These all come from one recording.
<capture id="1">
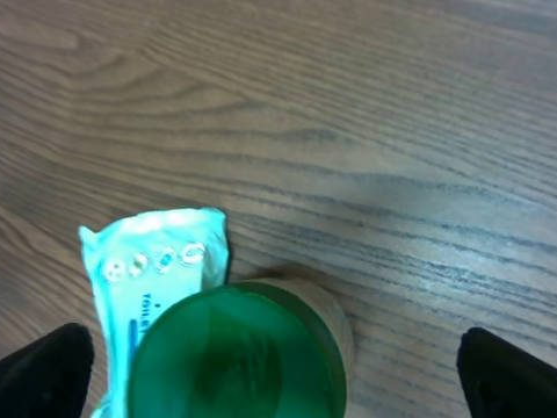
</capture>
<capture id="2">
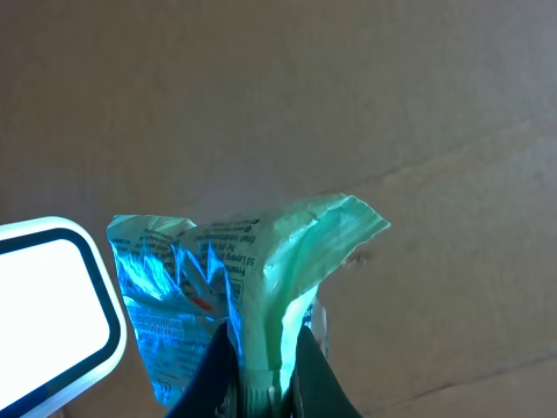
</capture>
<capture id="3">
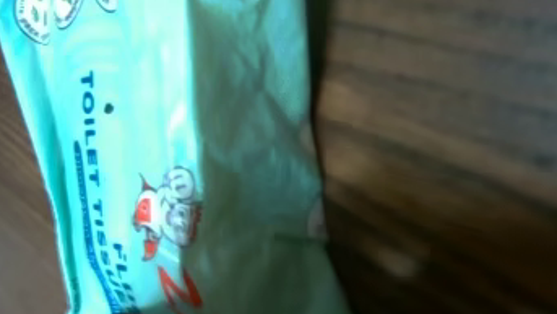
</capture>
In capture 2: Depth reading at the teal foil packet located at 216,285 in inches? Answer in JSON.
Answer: {"answer_in": 3.9}
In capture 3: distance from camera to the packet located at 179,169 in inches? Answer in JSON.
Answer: {"answer_in": 3.1}
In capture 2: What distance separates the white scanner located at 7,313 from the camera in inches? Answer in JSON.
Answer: {"answer_in": 6.3}
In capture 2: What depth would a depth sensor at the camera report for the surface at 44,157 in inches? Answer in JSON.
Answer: {"answer_in": 10.4}
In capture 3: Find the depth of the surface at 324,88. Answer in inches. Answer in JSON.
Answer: {"answer_in": 3.8}
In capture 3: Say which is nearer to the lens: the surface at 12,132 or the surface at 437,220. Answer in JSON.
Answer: {"answer": "surface at 437,220"}
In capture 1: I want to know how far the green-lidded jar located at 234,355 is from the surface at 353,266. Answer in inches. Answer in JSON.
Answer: {"answer_in": 3.7}
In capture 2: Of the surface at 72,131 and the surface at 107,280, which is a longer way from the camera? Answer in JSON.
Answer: {"answer": "surface at 72,131"}
